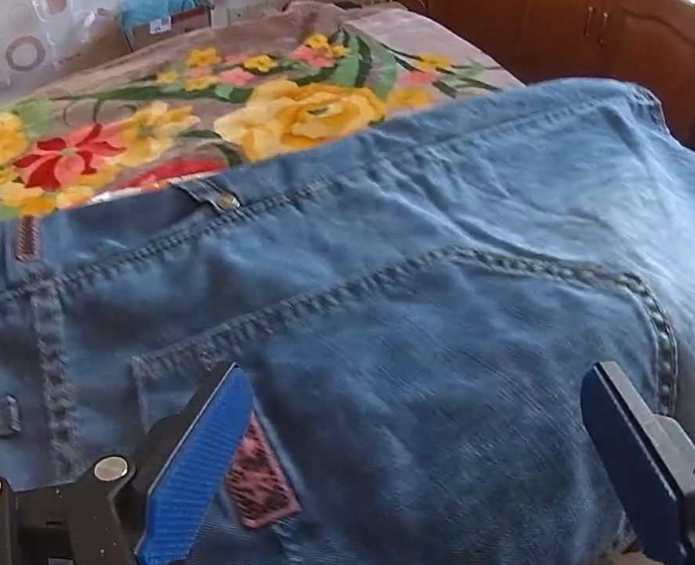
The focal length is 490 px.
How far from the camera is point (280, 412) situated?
144 mm

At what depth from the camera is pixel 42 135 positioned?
778 mm

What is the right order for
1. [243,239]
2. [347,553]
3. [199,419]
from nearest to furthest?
[199,419]
[347,553]
[243,239]

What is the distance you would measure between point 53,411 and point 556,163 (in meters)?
0.265

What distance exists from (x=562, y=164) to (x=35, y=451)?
280 millimetres

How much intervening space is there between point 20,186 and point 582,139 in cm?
80.9

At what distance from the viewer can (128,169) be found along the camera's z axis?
708mm

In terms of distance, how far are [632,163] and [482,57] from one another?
0.905 m

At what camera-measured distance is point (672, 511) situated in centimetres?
5.9

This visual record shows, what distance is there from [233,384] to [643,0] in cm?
137.8

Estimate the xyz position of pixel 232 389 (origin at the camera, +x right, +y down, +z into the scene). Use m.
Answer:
(-0.027, 0.024, 0.108)

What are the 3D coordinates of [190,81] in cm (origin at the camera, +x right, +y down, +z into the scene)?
(-32.9, -39.5, 89.1)

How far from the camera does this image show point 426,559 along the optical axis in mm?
111

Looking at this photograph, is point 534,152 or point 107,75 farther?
point 107,75

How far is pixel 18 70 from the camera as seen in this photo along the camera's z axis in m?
1.305

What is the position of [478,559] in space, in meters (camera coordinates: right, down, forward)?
(0.032, 0.073, 0.110)

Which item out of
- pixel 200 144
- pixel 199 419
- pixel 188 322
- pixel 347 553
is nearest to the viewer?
pixel 199 419

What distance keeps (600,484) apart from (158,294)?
0.526ft

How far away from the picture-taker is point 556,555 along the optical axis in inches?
4.39

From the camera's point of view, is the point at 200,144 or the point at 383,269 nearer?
the point at 383,269

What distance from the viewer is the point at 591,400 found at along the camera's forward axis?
0.315 ft

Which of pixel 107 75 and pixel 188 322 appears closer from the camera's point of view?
pixel 188 322

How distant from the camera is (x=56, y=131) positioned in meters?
0.790
